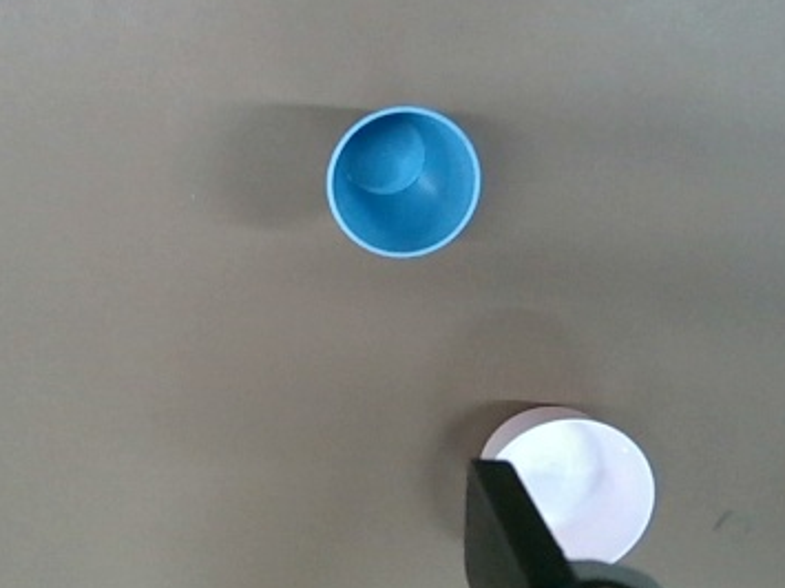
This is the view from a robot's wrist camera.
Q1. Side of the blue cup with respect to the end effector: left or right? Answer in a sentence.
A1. With respect to the fingers, the blue cup is located on the right.

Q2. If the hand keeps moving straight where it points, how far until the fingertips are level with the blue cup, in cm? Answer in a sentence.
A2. The fingertips would draw level with the blue cup after a forward move of 41.3 cm.

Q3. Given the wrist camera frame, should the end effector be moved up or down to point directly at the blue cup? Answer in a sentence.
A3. Aiming the end effector at the blue cup requires, in the camera image, a move up.

